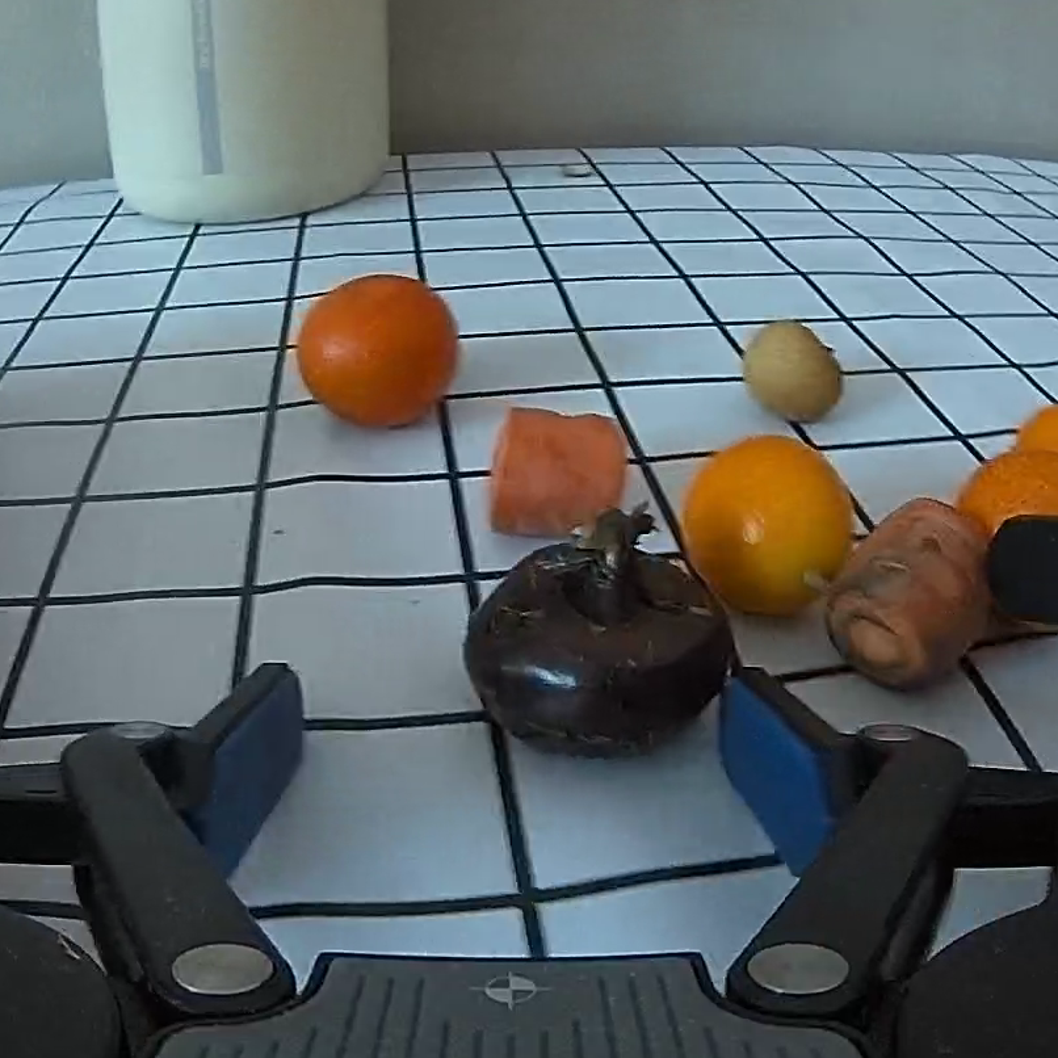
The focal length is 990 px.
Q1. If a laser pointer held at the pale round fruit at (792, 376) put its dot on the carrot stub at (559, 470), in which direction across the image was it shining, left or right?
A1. left

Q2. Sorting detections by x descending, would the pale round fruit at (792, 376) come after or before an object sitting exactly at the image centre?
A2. before

